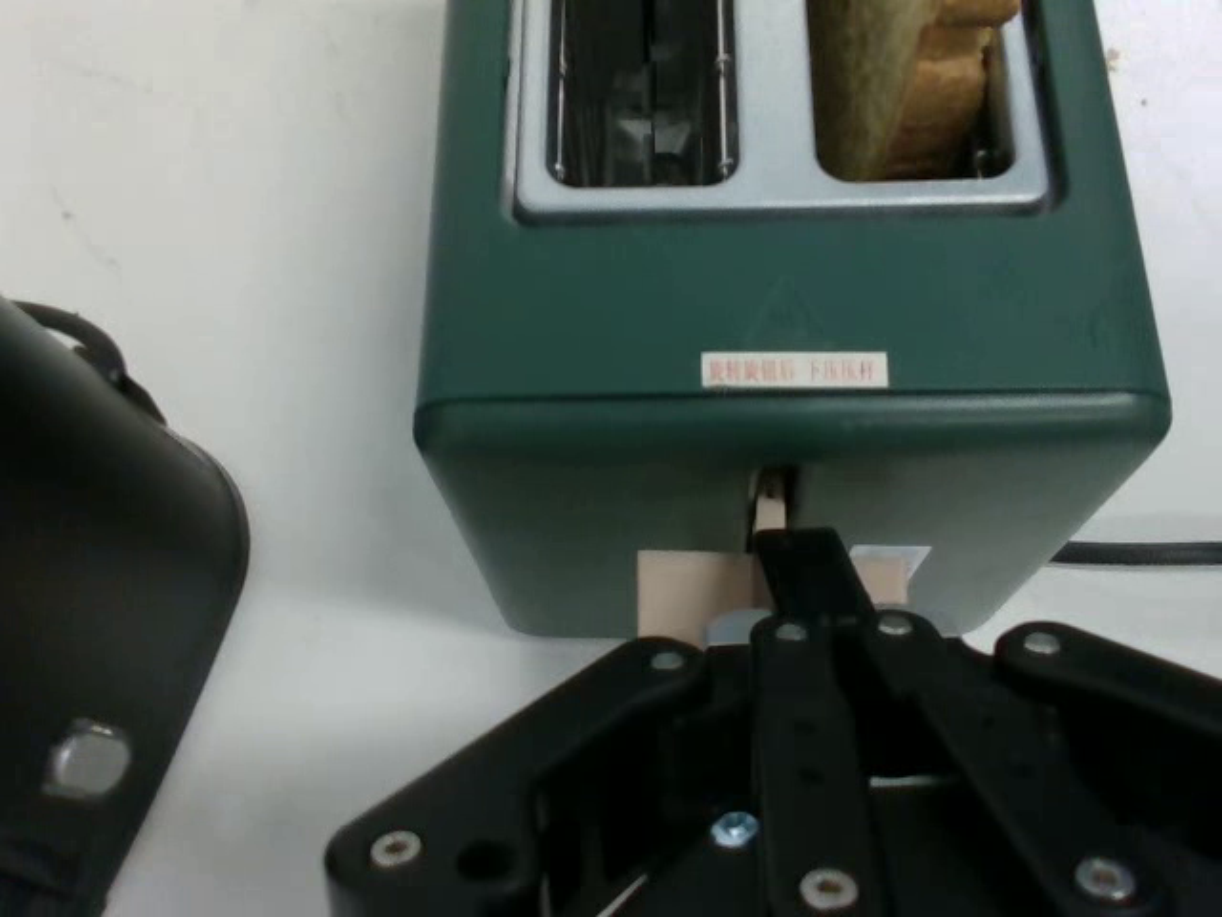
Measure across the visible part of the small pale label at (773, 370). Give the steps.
Real size ≈ 3.0 cm
Edge pixels: (701, 370), (886, 370)
Apparent size = 886 - 701 = 185 px
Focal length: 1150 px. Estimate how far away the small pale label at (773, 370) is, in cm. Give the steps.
Depth = focal length · real size / apparent size = 1150 · 3.0 / 185 = 18.6 cm
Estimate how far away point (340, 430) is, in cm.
36.3
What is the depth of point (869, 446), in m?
0.190
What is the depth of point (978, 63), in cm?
20.9
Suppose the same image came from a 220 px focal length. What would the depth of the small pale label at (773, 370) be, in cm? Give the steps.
Depth = focal length · real size / apparent size = 220 · 3.0 / 185 = 3.6 cm
